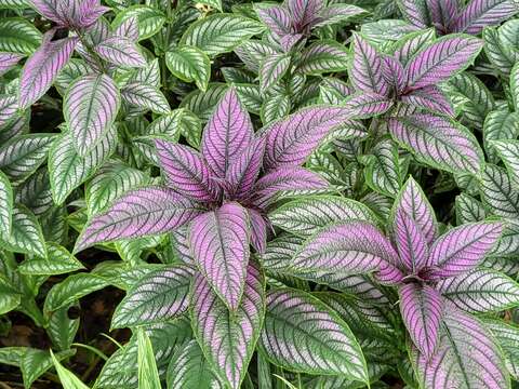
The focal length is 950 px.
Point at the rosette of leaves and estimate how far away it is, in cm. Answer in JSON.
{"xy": [416, 96], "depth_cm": 116.7}
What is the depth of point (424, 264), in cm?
102.5
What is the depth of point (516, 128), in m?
1.312
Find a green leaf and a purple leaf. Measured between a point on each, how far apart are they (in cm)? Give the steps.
Green leaf: pixel (309, 337), depth ≈ 103.5 cm
Purple leaf: pixel (140, 216), depth ≈ 97.4 cm
Offset across the image ≈ 22.2 cm
Depth offset = 103.5 − 97.4 = 6.1 cm
Total distance = √(offset across the image² + depth offset²) = √(22.2² + 6.1²) = 23.0 cm
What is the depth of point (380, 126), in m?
1.228
